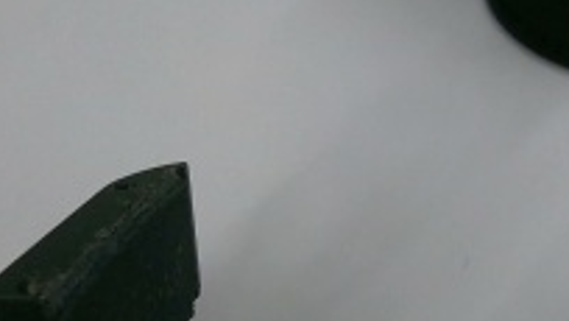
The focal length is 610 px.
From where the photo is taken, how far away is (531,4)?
18.5cm

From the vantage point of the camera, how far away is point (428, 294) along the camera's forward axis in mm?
151

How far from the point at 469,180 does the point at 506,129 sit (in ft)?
0.072

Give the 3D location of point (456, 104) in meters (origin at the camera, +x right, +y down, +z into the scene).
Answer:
(0.054, -0.017, 0.182)

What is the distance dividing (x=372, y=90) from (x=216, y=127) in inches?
1.93

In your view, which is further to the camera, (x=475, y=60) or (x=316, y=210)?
(x=475, y=60)

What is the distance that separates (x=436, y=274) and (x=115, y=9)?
0.476ft

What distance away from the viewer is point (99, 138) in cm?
19.1

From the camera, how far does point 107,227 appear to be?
3.04 inches

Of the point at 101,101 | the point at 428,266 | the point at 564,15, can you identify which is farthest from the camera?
the point at 101,101

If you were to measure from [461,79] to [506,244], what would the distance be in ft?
0.193

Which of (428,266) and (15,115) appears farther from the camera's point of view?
(15,115)

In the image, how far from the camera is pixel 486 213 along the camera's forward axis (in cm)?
16.1

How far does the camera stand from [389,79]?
0.191 meters

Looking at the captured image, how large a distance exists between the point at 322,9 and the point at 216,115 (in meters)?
0.056

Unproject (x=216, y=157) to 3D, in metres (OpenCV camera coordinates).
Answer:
(-0.019, -0.001, 0.182)

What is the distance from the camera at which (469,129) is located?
17.6cm

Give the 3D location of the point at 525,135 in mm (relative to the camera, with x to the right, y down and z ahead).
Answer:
(73, -8, 173)

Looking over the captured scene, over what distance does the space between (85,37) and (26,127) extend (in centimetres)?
3.8

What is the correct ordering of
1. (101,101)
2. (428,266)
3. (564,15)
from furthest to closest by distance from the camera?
(101,101), (564,15), (428,266)

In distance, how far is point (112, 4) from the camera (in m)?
0.224

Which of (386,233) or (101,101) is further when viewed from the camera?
(101,101)

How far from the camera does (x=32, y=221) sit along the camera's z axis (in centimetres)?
17.7
